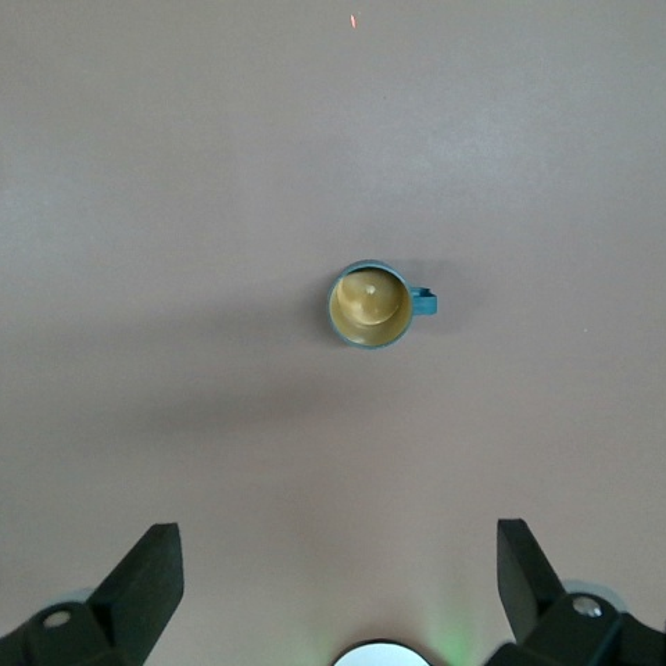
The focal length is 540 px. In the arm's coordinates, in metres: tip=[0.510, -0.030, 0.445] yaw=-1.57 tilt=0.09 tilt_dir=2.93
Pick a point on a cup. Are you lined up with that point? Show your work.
Cup: at (373, 304)
Spot straight below the gripper: (369, 308)
Gap right in the picture ≈ 0.006 m
Gap up in the picture ≈ 0.004 m
Picture right, in the arm's axes = (cos(yaw), sin(yaw)) = (cos(-1.57), sin(-1.57)) = (0.001, -1.000)
Picture up, in the arm's axes = (-sin(yaw), cos(yaw)) = (1.000, 0.001)
Move = gap right * picture right + gap up * picture up = 0.006 * (0.001, -1.000) + 0.004 * (1.000, 0.001) = (0.004, -0.006) m
New position = tip + move = (0.510, -0.030) + (0.004, -0.006) = (0.514, -0.036) m
Distance to move = sqrt(0.004^2 + (-0.006)^2) = 0.007 m
Lined up (within 0.02 m)? 0.007 < 0.02, so yes
